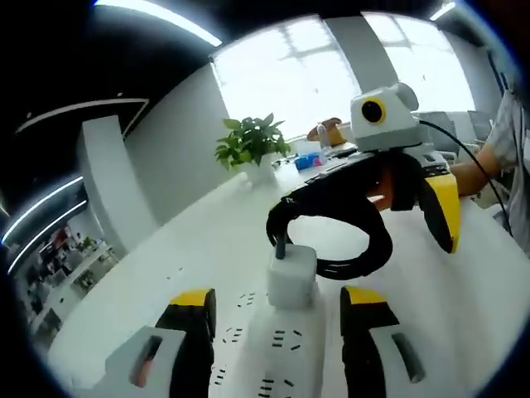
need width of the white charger 3.6 cm.
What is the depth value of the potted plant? 72.4 cm.
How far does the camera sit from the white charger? 12.1 cm.
